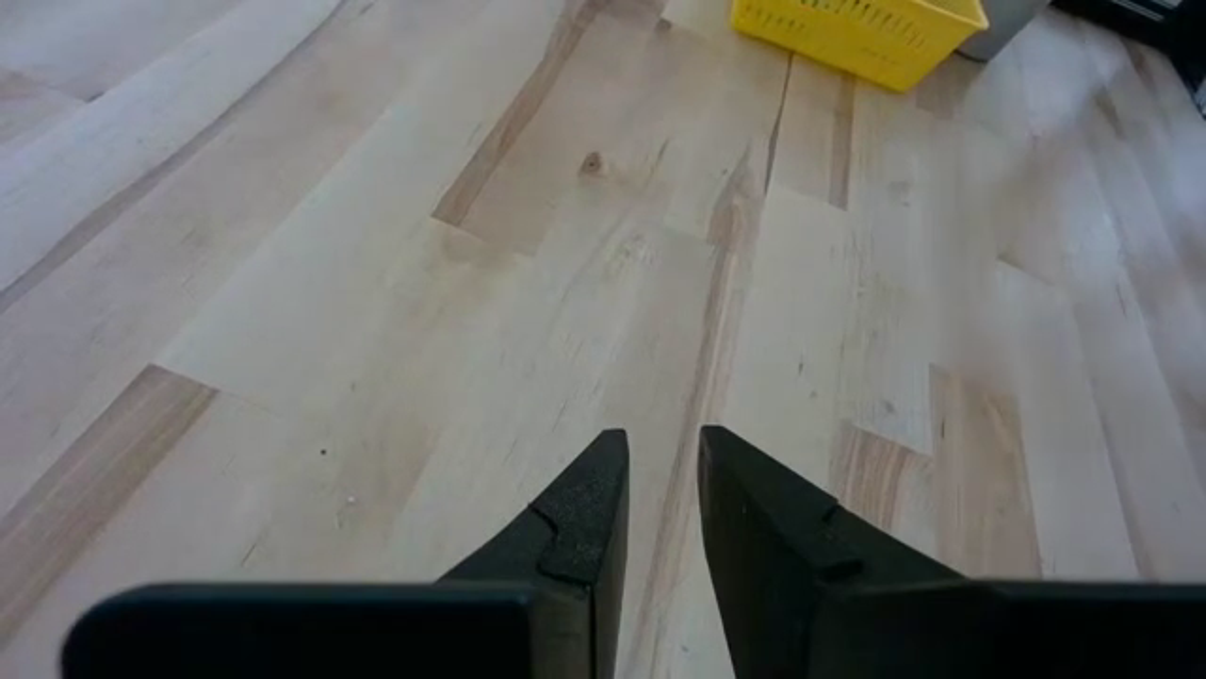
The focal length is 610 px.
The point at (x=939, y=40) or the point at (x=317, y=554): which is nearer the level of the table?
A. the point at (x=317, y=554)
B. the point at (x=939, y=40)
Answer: A.
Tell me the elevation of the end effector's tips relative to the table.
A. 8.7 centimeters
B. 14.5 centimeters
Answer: A.
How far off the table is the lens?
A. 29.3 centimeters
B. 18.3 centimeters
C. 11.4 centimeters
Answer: B.
